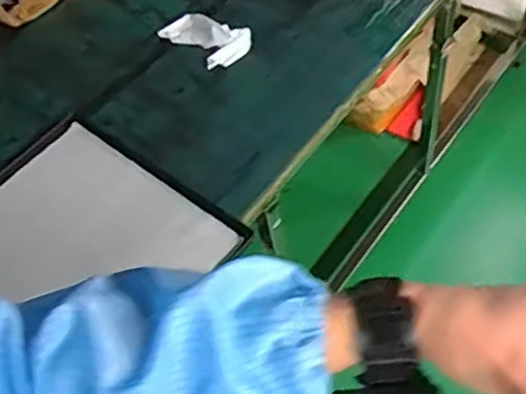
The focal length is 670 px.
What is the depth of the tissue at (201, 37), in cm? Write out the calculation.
Edge pixels: (160, 29), (246, 55)
Real size ≈ 14.7 cm
Size in pixels = √((246 - 160)² + (55 - 29)²) = 90 px
Depth = focal length · real size / size in pixels = 670 · 14.7 / 90 = 109.4 cm
